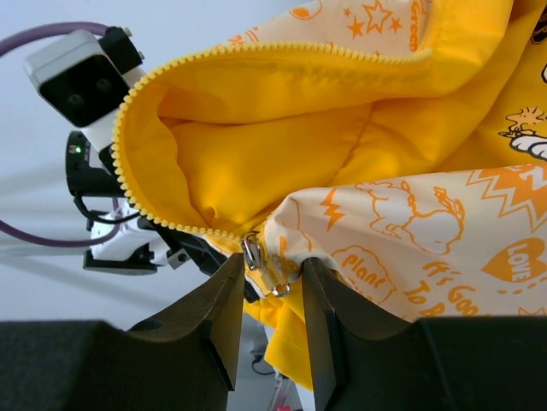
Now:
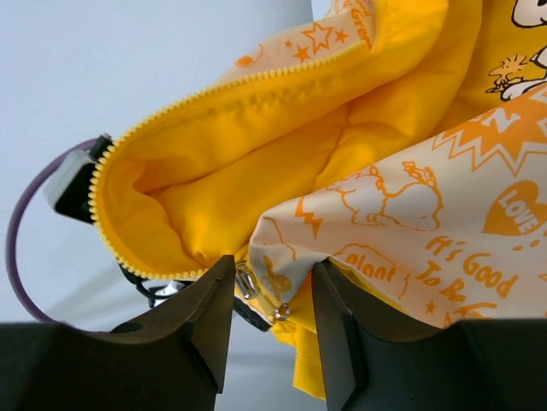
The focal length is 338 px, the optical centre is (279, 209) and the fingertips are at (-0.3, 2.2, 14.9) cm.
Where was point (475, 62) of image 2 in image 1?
[497, 101]
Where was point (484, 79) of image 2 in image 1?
[500, 120]
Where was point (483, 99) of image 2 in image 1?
[494, 140]
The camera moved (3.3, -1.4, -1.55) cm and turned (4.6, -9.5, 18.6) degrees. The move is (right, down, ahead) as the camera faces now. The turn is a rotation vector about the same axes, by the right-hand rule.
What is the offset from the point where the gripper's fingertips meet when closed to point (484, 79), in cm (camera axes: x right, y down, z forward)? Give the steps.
Same point in image 1: (500, 120)
Lens distortion: small
Without the rotation = (500, 120) rotated by (-4.6, 9.5, -18.6) degrees = (540, 58)
Disparity in x = 540 - 484 = 56 px
Pixels from centre = 540 - 279 = 261 px
Depth = (focal length * move right - pixels from centre * move ahead) / disparity = (338 * 3.3 - 261 * (-1.55)) / 56 = (1115.4 - (-404.55)) / 56 = 1519.95 / 56 = 27.1 cm
Right of the camera ~ 16.7 cm
Down from the camera ~ -10.6 cm
Offset = (right, down, depth) - fingertips = (16.7, -10.6, 27.1) - (-0.3, 2.2, 14.9) = (17.0, -12.8, 12.2) cm
Between the fingers? no
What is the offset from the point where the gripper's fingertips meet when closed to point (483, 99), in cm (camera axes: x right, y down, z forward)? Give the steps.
Same point in image 1: (494, 140)
Lens distortion: small
Without the rotation = (494, 140) rotated by (-4.6, 9.5, -18.6) degrees = (541, 80)
Disparity in x = 541 - 483 = 58 px
Pixels from centre = 541 - 279 = 262 px
Depth = (focal length * move right - pixels from centre * move ahead) / disparity = (338 * 3.3 - 262 * (-1.55)) / 58 = (1115.4 - (-406.1)) / 58 = 1521.5 / 58 = 26.2 cm
Right of the camera ~ 16.0 cm
Down from the camera ~ -8.6 cm
Offset = (right, down, depth) - fingertips = (16.0, -8.6, 26.2) - (-0.3, 2.2, 14.9) = (16.3, -10.8, 11.3) cm
Between the fingers? no
